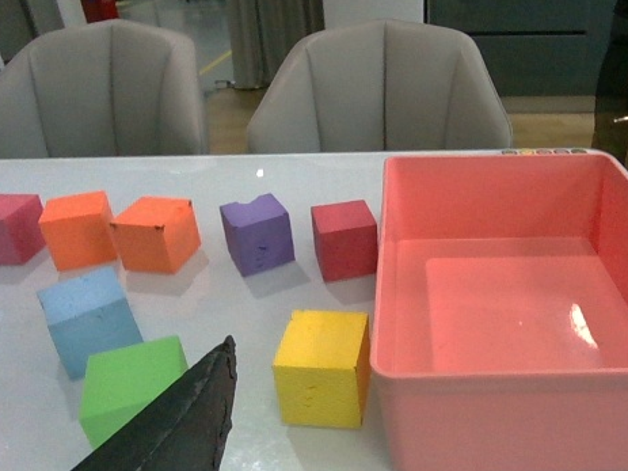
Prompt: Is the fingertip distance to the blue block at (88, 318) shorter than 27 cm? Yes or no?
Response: no

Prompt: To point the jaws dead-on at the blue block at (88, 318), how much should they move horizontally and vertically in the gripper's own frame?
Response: 25.6 cm left and 21.0 cm down

